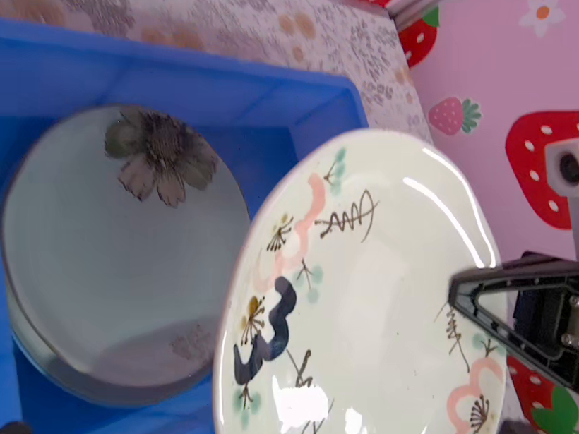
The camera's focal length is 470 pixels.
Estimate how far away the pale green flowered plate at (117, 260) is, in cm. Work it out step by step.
Actual size ≈ 20.2 cm
Edges: (76, 394), (155, 110)
Size in the image = √((155 - 76)² + (394 - 110)²) = 295 px
Distance = focal length × actual size / size in the image = 470 × 20.2 / 295 = 32.2 cm
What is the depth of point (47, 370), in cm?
28.5
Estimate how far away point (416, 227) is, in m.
0.265
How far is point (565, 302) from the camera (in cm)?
27.4
